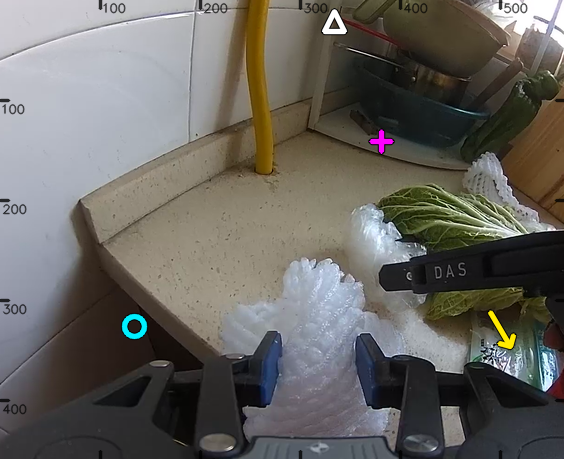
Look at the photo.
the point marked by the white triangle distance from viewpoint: 35.2 centimeters
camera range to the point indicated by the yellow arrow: 22.2 centimeters
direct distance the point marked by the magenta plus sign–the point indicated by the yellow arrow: 30.8 centimeters
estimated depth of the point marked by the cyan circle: 36.8 centimeters
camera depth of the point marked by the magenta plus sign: 44.1 centimeters
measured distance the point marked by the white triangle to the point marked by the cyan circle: 42.3 centimeters
